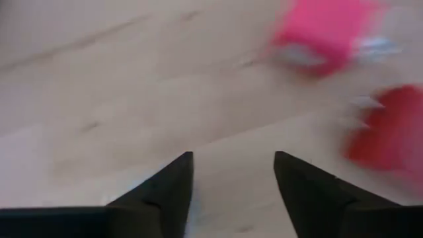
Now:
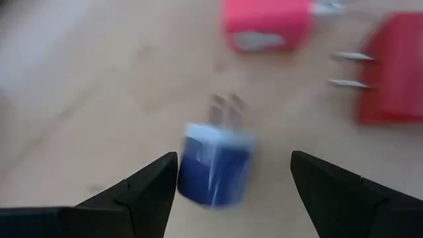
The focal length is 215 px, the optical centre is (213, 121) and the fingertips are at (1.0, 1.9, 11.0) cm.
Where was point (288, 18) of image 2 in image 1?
[336, 50]
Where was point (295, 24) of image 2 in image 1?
[337, 56]
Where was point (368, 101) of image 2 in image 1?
[366, 141]
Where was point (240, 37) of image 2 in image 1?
[289, 48]
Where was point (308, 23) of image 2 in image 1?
[349, 61]
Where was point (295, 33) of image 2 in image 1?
[334, 64]
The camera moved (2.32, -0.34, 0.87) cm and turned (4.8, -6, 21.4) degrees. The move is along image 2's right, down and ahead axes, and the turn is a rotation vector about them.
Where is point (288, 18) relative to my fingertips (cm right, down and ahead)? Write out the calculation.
In image 1: (336, 50)
Lens distortion: small
Corrected for the turn = (336, 50) rotated by (-4.8, 6, -21.4) degrees = (330, 21)
Disparity in x = 330 - 288 = 42 px
Pixels from centre = 330 - 213 = 117 px
Depth = (focal length * move right - pixels from centre * move ahead) / disparity = (215 * 2.32 - 117 * 0.87) / 42 = (498.8 - 101.79) / 42 = 397.01 / 42 = 9.5 cm
Right of the camera = (x - centre x) * depth / focal length = (288 - 213) * 9.5 / 215 = 3.3 cm
Down from the camera = (y - centre y) * depth / focal length = (18 - 121) * 9.5 / 215 = -4.6 cm
Offset = (right, down, depth) - fingertips = (3.3, -4.6, 9.5) - (1.0, 1.9, 11.0) = (2.3, -6.5, -1.5) cm
Would the fingertips close on that exact spot? no
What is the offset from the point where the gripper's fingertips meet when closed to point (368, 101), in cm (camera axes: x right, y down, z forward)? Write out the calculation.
In image 1: (366, 141)
Lens distortion: small
Corrected for the turn = (366, 141) rotated by (-4.8, 6, -21.4) degrees = (402, 95)
Disparity in x = 402 - 368 = 34 px
Pixels from centre = 402 - 213 = 189 px
Depth = (focal length * move right - pixels from centre * move ahead) / disparity = (215 * 2.32 - 189 * 0.87) / 34 = (498.8 - 164.43) / 34 = 334.37 / 34 = 9.8 cm
Right of the camera = (x - centre x) * depth / focal length = (368 - 213) * 9.8 / 215 = 7.1 cm
Down from the camera = (y - centre y) * depth / focal length = (101 - 121) * 9.8 / 215 = -0.9 cm
Offset = (right, down, depth) - fingertips = (7.1, -0.9, 9.8) - (1.0, 1.9, 11.0) = (6.1, -2.8, -1.2) cm
Would the fingertips close on that exact spot? no
